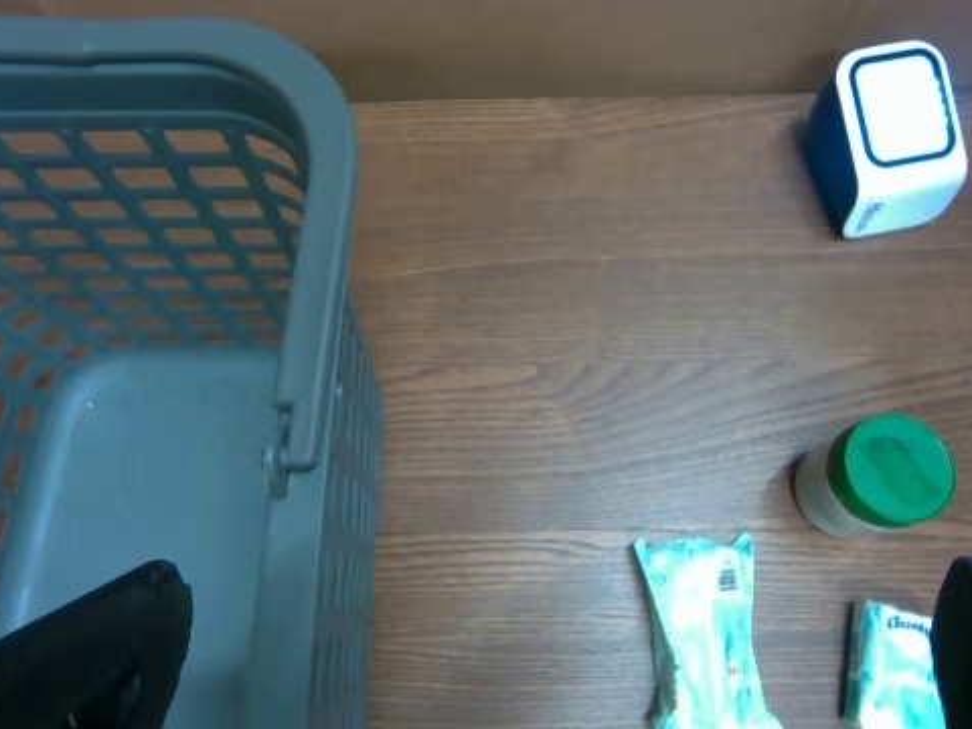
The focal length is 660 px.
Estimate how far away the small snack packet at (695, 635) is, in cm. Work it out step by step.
Physical span ≈ 6.3 cm
Opposite edges: (652, 640), (753, 630)
Span in pixels = √((753 - 652)² + (640 - 630)²) = 101 px
Depth = focal length · physical span / span in pixels = 660 · 6.3 / 101 = 41.2 cm
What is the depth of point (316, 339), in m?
0.21
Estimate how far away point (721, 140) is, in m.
0.57
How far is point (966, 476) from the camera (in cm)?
46.9
